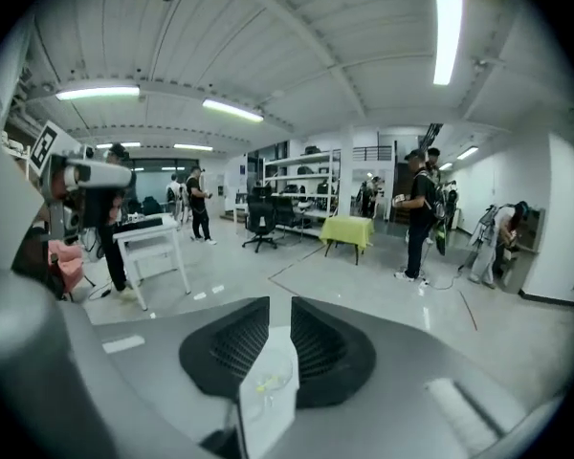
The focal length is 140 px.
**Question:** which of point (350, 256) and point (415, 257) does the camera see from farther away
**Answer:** point (350, 256)

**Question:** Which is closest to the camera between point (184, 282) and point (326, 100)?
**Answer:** point (184, 282)

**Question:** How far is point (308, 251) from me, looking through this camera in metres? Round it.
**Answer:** 2.6 metres

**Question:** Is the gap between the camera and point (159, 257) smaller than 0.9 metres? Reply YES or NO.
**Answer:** NO

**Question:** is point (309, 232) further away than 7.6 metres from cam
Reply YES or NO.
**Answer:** NO

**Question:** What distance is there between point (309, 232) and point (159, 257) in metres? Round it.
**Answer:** 3.0 metres

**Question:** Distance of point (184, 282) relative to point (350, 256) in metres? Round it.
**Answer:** 2.4 metres

